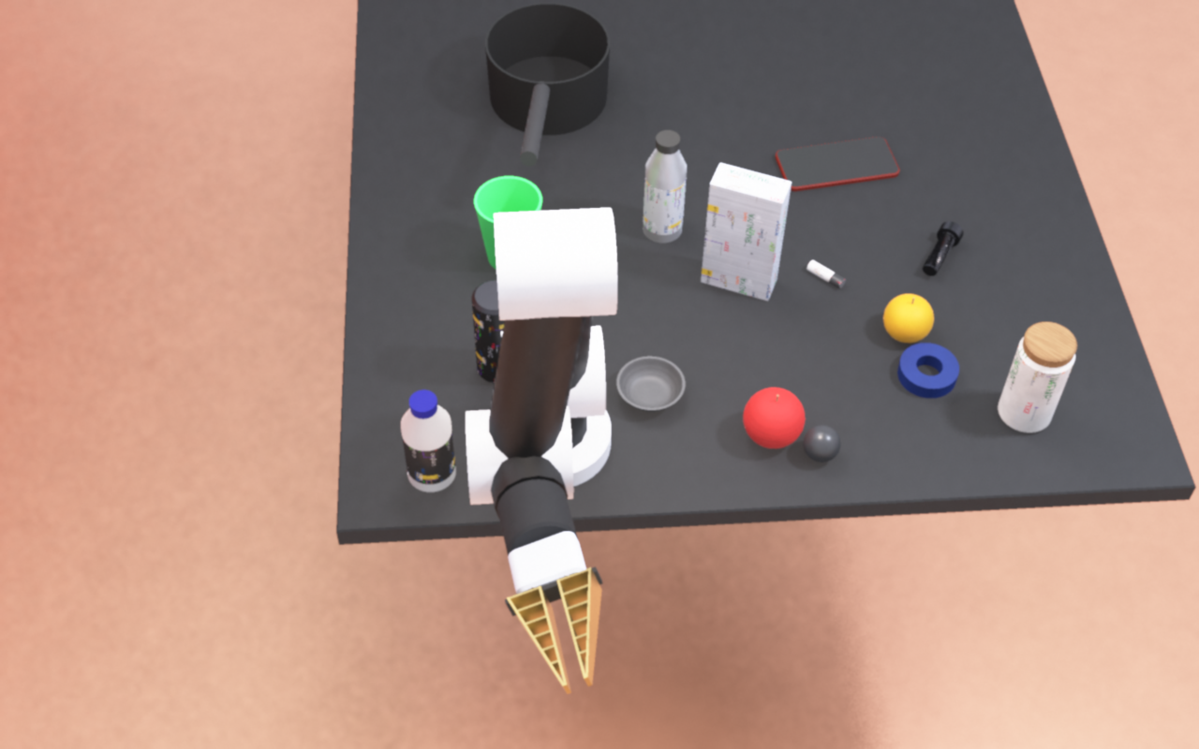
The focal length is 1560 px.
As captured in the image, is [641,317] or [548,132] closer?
[641,317]

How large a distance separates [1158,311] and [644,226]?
4.808 feet

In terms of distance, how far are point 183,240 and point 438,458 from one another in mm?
1600

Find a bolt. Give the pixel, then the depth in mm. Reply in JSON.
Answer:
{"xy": [942, 246], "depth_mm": 1996}

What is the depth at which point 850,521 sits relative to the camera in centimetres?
274.6

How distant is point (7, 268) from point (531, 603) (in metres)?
1.966

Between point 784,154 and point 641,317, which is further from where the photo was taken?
point 784,154

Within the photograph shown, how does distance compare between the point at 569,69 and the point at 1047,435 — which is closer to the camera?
the point at 1047,435

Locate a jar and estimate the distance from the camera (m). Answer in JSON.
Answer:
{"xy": [1037, 376], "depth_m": 1.760}

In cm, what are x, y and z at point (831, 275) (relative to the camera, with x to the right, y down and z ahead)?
(29.3, -12.5, 197.7)

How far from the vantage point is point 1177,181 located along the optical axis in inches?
129.48

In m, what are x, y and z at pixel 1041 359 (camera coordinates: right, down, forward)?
(0.491, -0.017, 1.741)

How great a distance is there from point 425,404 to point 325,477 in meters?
1.150

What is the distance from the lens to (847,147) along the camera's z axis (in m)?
2.132

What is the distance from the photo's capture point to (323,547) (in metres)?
2.699

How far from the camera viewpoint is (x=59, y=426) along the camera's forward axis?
9.359ft

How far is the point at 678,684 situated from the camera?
8.345 ft

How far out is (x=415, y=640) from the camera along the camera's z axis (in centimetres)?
258.8

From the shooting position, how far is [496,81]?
2.119m
